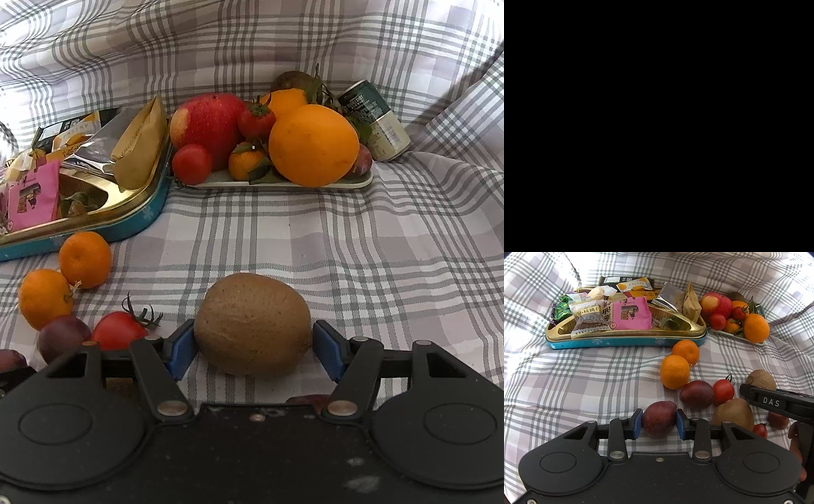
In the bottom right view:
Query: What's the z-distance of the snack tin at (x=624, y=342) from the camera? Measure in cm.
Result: 21.5
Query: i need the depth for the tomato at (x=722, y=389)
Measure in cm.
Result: 17.7
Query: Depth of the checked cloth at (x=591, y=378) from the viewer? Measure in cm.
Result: 18.5
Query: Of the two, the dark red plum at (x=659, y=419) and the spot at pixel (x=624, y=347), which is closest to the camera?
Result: dark red plum at (x=659, y=419)
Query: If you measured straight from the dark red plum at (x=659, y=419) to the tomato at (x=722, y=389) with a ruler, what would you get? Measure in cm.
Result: 9.8
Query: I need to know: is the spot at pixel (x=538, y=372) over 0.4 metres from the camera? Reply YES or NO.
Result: NO.
